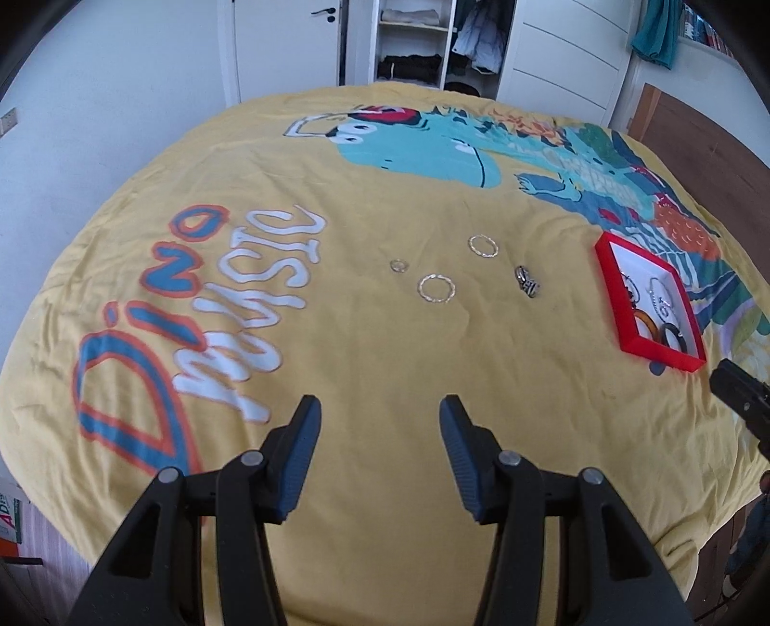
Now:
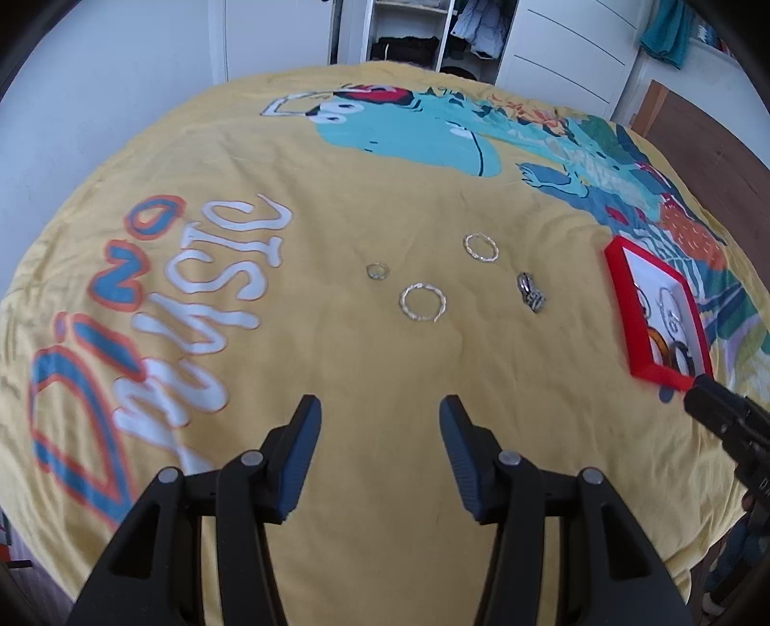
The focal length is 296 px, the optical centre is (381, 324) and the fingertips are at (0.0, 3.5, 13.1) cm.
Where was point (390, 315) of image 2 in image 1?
[411, 298]
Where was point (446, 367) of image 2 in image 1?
[457, 336]
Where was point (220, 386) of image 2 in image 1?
[275, 352]
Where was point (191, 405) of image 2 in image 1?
[250, 366]
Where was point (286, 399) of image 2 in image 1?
[331, 360]
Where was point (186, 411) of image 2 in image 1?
[246, 370]
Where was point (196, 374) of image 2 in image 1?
[254, 343]
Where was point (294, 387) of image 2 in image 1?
[336, 352]
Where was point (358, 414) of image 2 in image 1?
[389, 371]
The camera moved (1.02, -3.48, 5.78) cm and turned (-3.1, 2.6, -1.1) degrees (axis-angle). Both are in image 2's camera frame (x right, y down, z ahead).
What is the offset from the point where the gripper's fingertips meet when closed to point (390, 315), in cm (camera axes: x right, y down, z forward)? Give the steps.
Same point in image 1: (411, 298)
Lens distortion: small
With the camera's turn undone = (411, 298) rotated by (3.1, -2.6, 1.1) degrees = (398, 282)
Parallax in y = 282 - 315 = -33 px
Pixels from centre = 282 - 324 = -42 px
Depth = (focal length · move down - pixels from centre · move ahead) / parallax = (296 · (-3.48) - (-42) · 5.78) / (-33) = (-1030.08 - (-242.76)) / (-33) = -787.32 / (-33) = 23.9 cm
Right of the camera = (x - centre x) · depth / focal length = (390 - 381) · 23.9 / 296 = 0.7 cm
Down from the camera = (y - centre y) · depth / focal length = (315 - 324) · 23.9 / 296 = -0.7 cm
From the fingertips = (right, down, depth) - fingertips = (0.7, -0.7, 23.9) - (0.0, 3.5, 13.1) = (0.7, -4.2, 10.8) cm
If I closed now, would that point be between the fingertips? no
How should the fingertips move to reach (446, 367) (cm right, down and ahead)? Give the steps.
Same point in image 1: (457, 336)
Lens distortion: small
With the camera's turn undone = (457, 336) rotated by (3.1, -2.6, 1.1) degrees = (443, 321)
Parallax in y = 321 - 367 = -46 px
Pixels from centre = 321 - 324 = -3 px
Depth = (focal length · move down - pixels from centre · move ahead) / parallax = (296 · (-3.48) - (-3) · 5.78) / (-46) = (-1030.08 - (-17.34)) / (-46) = -1012.74 / (-46) = 22.0 cm
Right of the camera = (x - centre x) · depth / focal length = (446 - 381) · 22.0 / 296 = 4.8 cm
Down from the camera = (y - centre y) · depth / focal length = (367 - 324) · 22.0 / 296 = 3.2 cm
From the fingertips = (right, down, depth) - fingertips = (4.8, 3.2, 22.0) - (0.0, 3.5, 13.1) = (4.8, -0.3, 8.9) cm
If I closed now, would that point be between the fingertips? no
